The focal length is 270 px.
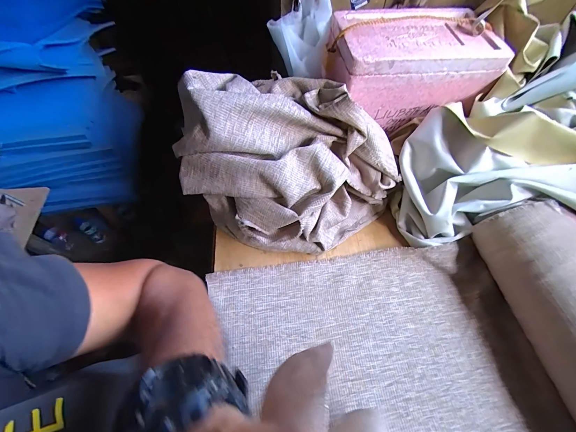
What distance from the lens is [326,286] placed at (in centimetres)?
66.6

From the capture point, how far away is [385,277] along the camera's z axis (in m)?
0.680

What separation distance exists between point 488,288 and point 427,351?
217 millimetres

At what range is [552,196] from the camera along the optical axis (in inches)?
23.09

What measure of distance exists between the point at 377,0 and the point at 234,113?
570 millimetres

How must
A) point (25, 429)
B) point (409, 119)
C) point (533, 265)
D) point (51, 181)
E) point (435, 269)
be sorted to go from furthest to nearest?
point (51, 181)
point (409, 119)
point (435, 269)
point (533, 265)
point (25, 429)

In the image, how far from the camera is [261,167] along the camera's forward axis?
0.565 meters

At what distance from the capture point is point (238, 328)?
610 millimetres

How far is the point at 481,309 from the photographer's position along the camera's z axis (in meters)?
0.636

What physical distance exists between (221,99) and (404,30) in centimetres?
54.2

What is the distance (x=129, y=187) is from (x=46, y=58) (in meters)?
0.546

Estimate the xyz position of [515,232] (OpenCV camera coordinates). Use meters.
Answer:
(0.492, 0.036, 0.587)

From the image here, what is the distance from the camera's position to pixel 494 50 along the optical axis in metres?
0.663

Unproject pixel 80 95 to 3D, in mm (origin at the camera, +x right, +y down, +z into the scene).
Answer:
(-847, -494, 1105)

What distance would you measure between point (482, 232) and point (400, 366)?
36.3cm

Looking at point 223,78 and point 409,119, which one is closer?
point 223,78

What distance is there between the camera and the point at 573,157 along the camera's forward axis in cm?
62.8

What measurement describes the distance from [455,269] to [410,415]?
1.135ft

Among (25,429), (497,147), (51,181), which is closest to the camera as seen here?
(25,429)

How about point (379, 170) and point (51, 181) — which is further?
point (51, 181)

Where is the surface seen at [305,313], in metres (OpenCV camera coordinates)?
(0.040, 0.228, 0.630)

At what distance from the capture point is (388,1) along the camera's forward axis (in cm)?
76.5

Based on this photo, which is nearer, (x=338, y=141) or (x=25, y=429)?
(x=25, y=429)
